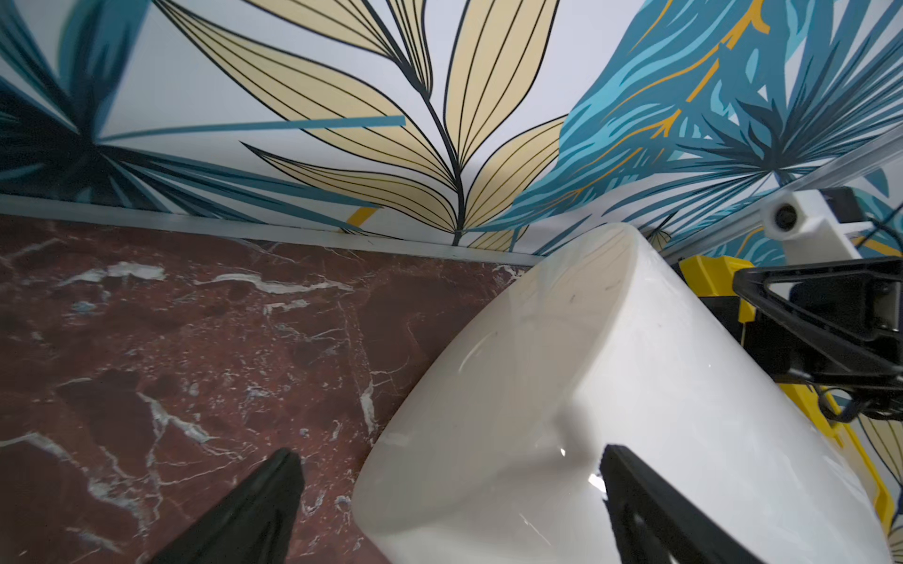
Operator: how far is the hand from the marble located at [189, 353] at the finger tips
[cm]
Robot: 25.3
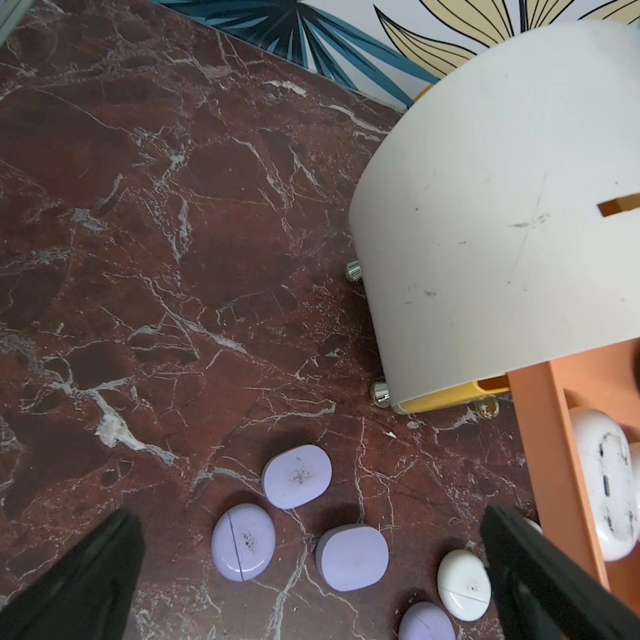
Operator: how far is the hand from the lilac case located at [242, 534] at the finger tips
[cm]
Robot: 21.6
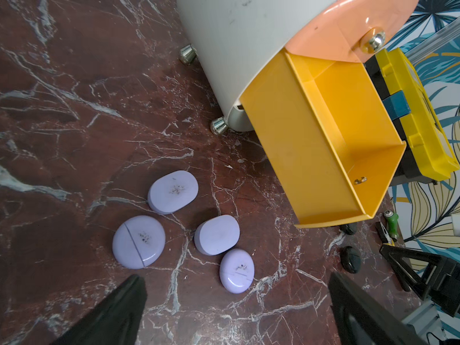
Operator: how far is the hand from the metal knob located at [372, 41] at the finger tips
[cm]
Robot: 24.9
